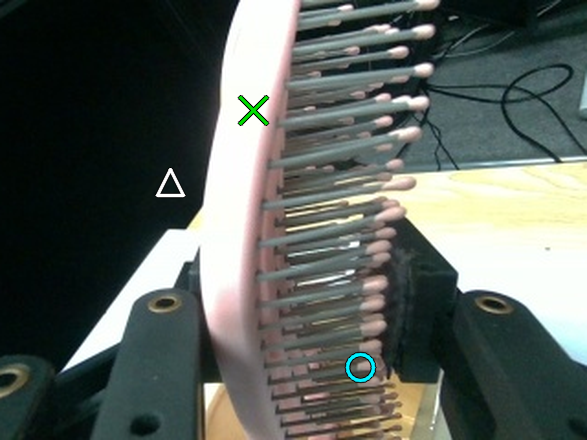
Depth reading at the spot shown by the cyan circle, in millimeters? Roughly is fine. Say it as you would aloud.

Eighty-two millimetres

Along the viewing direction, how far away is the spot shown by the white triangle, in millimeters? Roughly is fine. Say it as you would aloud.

One thousand two hundred twenty-six millimetres

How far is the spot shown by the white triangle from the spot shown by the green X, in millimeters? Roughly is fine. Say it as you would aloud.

One thousand two hundred twenty-six millimetres

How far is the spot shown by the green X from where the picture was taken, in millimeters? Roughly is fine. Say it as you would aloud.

Sixty-five millimetres

